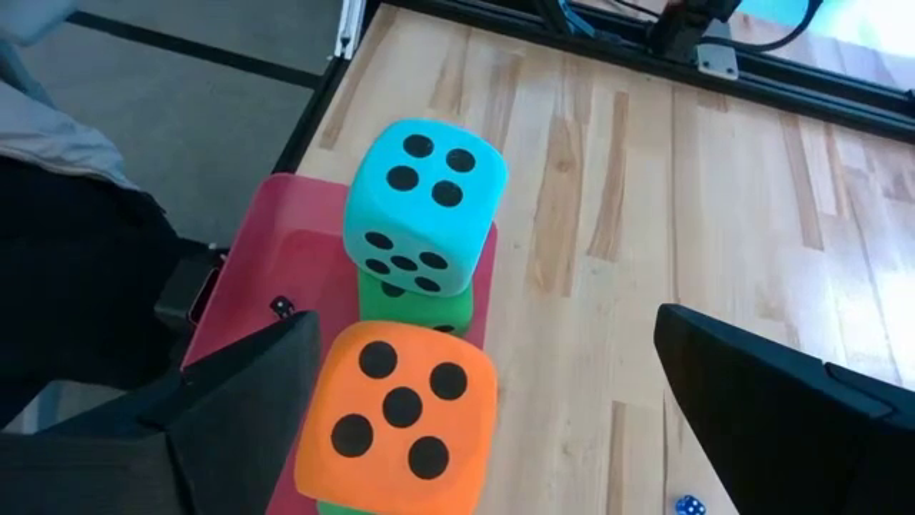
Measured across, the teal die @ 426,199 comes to 8 centimeters.
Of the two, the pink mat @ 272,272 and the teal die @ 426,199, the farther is the pink mat.
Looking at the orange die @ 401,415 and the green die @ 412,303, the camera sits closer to the orange die.
